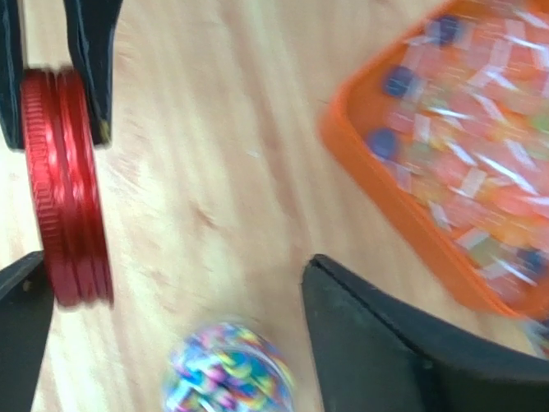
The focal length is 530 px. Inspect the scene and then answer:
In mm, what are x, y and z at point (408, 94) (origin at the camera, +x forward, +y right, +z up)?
(404, 94, 80)

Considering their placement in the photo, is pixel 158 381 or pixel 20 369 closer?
pixel 20 369

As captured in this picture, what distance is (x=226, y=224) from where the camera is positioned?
0.388 meters

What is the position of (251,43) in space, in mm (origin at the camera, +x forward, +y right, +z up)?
(403, -19, 123)

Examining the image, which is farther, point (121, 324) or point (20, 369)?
point (121, 324)

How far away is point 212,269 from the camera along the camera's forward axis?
15.08 inches

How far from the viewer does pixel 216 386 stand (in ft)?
1.025

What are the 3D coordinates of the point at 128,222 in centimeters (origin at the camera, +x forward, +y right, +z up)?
(38.0, -10.8, -1.2)

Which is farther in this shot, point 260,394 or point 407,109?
point 407,109

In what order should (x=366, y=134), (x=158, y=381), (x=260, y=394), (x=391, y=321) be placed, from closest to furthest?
(x=391, y=321), (x=260, y=394), (x=158, y=381), (x=366, y=134)

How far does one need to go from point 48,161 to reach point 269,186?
0.293 meters

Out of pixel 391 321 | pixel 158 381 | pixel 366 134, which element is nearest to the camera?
pixel 391 321

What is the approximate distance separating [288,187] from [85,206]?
29.2 centimetres

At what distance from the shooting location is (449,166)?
0.401 m

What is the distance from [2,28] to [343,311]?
0.300 ft

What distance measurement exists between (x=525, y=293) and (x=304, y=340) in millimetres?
149

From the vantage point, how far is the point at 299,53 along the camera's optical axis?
40.7 cm

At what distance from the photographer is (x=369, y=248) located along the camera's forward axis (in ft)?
1.303

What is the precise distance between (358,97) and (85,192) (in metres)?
0.318

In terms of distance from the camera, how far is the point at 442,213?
397 millimetres

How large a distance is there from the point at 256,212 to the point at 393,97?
5.06 inches

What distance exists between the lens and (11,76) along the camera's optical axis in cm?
10.8

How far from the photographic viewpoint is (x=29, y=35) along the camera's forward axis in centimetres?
38.5
